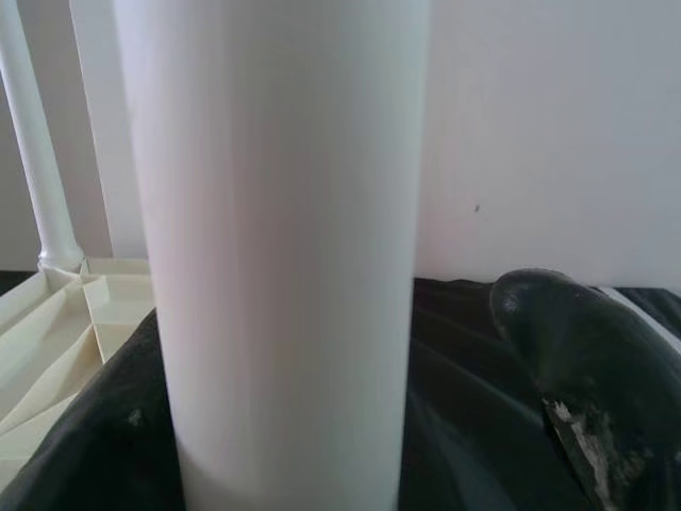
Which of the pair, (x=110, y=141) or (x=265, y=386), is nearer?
(x=265, y=386)

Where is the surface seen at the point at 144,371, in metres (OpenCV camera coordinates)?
(-0.029, 0.018, 0.064)

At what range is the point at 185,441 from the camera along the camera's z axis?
6.2 centimetres

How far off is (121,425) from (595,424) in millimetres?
68

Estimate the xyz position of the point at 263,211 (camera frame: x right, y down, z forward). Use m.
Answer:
(-0.008, -0.004, 0.047)

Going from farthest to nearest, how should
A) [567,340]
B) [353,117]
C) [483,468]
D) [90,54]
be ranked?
[90,54], [483,468], [567,340], [353,117]

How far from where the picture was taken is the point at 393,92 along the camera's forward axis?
4.8 cm

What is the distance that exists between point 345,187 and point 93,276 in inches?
23.75

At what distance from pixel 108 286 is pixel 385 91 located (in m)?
0.604

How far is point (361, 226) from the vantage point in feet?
0.165

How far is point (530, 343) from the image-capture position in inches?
3.22

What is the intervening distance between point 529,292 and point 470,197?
0.482m

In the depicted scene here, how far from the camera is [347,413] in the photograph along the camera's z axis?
2.29 inches

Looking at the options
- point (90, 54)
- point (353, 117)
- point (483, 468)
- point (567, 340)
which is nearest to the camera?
point (353, 117)

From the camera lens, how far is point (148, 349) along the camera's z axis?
67 mm

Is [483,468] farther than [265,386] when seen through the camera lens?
Yes

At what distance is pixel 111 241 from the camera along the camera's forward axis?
1.811ft

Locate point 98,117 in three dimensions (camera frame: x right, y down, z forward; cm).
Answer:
(-29.3, -16.0, 51.6)

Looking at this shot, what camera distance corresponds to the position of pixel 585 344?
0.069m

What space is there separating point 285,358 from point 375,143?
2.8cm

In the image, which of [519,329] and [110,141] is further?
[110,141]

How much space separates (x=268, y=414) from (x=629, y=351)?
53mm

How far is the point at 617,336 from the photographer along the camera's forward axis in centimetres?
6.6
